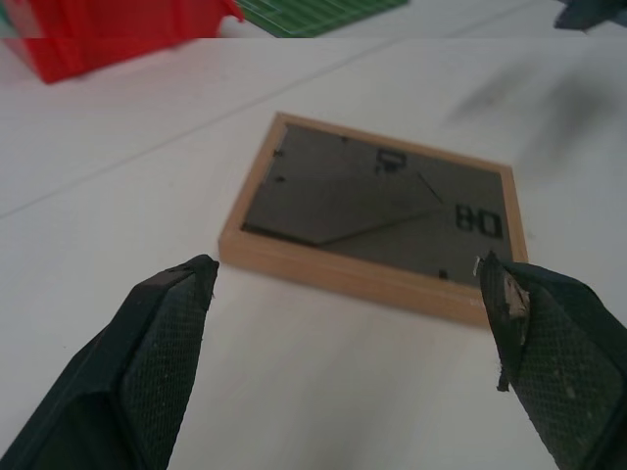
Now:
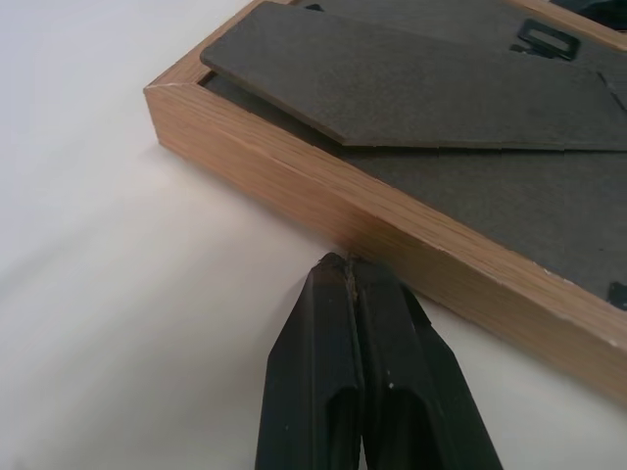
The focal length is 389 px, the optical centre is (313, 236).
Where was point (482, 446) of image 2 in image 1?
on the gripper
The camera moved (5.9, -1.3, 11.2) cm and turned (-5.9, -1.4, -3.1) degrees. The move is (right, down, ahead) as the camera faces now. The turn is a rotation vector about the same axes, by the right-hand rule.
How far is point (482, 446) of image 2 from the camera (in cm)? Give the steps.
Match in image 1: it moves with the camera, so can't triangulate
Depth ≈ 5.4 cm
